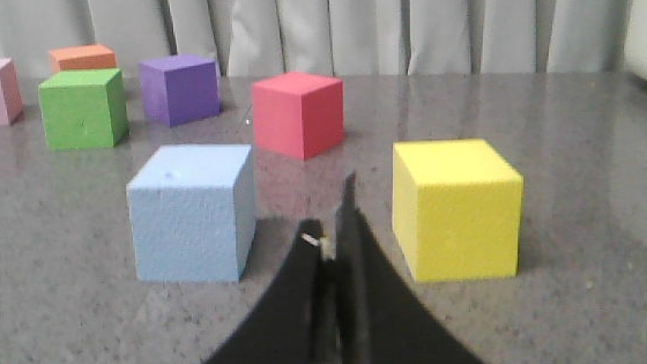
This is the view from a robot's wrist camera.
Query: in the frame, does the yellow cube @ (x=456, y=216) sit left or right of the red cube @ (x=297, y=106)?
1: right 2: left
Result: 1
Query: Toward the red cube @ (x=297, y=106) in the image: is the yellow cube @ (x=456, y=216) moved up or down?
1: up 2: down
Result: 1
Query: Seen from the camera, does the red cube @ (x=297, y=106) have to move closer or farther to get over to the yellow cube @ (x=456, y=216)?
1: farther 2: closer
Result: 2
